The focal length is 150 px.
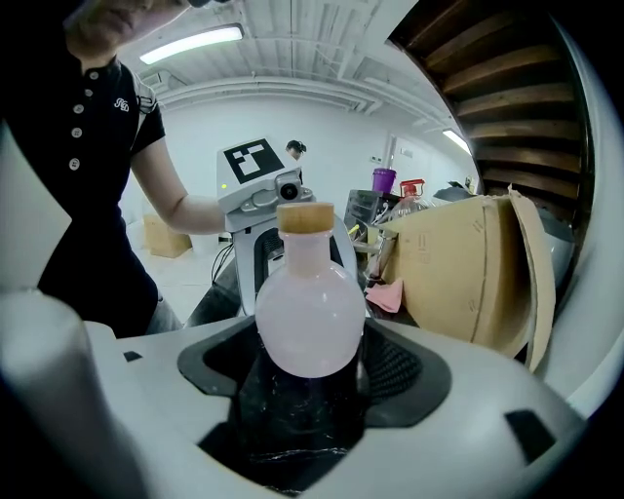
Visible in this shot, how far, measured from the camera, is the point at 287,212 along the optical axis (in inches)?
2.46

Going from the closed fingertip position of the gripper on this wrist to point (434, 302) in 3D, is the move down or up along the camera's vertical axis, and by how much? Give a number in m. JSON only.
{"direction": "down", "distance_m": 0.066}

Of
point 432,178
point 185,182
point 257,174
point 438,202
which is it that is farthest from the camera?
point 432,178

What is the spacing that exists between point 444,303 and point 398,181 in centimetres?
301.1

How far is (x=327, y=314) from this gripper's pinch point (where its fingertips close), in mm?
51

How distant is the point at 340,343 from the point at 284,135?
2.817 meters

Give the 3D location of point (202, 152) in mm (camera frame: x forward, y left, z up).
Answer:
(2001, 1968, 1696)

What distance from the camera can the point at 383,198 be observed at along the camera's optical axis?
2.485ft

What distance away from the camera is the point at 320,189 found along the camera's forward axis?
2470 mm

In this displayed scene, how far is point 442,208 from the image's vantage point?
0.738 feet

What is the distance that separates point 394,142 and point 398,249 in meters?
2.963

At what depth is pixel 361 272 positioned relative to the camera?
517 millimetres

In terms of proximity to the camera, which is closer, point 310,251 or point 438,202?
point 310,251

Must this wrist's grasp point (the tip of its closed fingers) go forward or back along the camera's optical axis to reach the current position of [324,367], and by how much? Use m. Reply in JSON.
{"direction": "back", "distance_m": 0.033}

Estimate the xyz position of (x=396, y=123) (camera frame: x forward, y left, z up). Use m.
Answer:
(2.060, -1.574, 2.334)

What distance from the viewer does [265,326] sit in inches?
2.78

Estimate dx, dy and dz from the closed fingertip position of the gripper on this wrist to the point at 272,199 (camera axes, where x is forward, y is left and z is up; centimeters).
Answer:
(4.1, 3.5, 10.3)

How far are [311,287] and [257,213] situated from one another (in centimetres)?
11.3

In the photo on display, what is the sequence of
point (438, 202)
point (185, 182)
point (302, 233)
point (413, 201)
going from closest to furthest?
point (302, 233) < point (413, 201) < point (438, 202) < point (185, 182)

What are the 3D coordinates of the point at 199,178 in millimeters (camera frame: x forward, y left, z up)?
(2161, 2061, 1250)

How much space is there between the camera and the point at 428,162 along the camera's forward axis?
2.363 metres

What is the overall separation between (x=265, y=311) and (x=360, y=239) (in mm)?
706

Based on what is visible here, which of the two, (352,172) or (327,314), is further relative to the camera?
(352,172)

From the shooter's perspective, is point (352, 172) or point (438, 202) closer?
point (438, 202)

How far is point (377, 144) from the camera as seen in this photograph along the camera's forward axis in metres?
2.229

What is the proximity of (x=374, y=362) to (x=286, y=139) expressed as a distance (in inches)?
110.37

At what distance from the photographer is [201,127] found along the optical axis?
1827 mm
